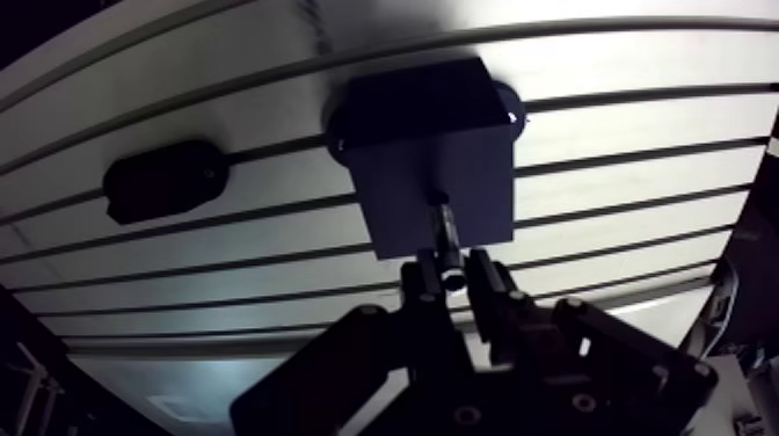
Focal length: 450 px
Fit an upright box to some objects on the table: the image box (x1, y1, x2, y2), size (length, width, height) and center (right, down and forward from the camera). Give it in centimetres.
black plastic part: [103, 140, 230, 225], [9.5, 4.0, 2.7], [-15.0, -2.5, 26.9] cm

